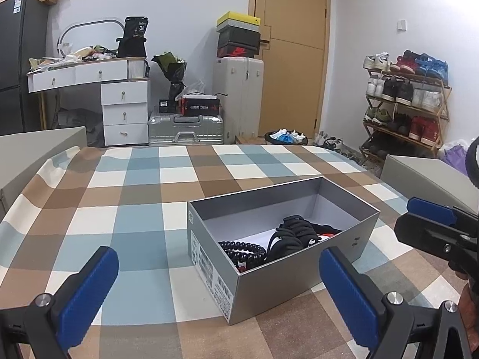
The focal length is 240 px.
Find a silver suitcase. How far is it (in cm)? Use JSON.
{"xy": [167, 128], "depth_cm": 140.6}
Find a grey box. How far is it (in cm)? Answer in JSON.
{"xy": [238, 215], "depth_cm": 24.6}
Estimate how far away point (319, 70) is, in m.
2.091
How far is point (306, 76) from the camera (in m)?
2.099
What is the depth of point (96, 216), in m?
0.282
